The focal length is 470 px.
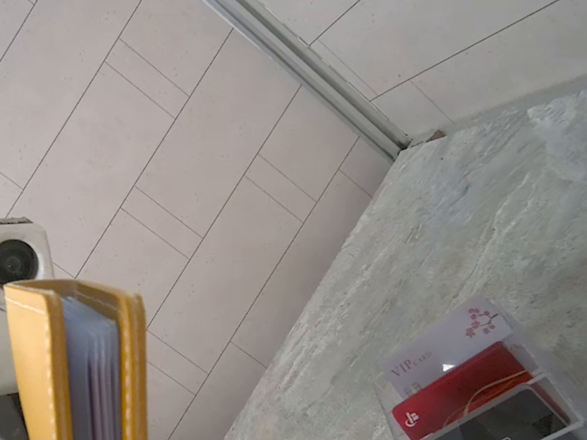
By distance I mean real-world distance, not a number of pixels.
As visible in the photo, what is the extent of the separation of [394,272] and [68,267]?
438 millimetres

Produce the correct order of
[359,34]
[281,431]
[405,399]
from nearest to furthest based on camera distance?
[405,399] < [281,431] < [359,34]

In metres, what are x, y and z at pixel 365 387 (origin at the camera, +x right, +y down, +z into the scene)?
(0.070, 0.165, 0.517)

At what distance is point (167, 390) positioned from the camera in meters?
0.688

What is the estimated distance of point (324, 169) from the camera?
82.5 centimetres

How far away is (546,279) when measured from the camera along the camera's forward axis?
0.458 m

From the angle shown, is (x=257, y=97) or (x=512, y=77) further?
(x=257, y=97)

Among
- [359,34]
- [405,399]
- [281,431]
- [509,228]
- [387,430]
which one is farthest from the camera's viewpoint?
[359,34]

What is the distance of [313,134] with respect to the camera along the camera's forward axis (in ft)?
2.689

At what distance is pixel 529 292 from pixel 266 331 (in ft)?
1.295

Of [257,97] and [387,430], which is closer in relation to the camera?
[387,430]

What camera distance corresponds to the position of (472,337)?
0.382 metres

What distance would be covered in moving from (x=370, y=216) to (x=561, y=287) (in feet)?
1.060

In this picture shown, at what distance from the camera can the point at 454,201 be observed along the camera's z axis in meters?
0.622

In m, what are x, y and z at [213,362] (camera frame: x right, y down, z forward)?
(-0.123, 0.211, 0.724)

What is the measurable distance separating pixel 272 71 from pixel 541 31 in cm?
32.7

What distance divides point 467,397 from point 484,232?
22.4 cm

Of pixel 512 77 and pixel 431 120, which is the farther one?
pixel 431 120

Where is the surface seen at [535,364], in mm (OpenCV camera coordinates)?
(141, 88, 344)

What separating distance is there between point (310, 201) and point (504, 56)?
11.17 inches

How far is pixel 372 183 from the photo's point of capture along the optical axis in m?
0.858

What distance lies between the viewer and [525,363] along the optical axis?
346 millimetres

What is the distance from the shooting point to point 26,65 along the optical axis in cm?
63.9
